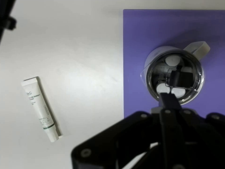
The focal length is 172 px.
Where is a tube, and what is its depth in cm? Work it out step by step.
Position in the image: (40, 106)
Edges: (28, 79), (52, 142)
Apparent span = √((52 - 28)² + (142 - 79)²) = 67 px
Actual span ≈ 14.3 cm
Depth = focal length × actual span / apparent span = 172 × 14.3 / 67 = 36.7 cm
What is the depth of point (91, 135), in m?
0.39
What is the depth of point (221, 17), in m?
0.32
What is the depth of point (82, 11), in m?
0.32
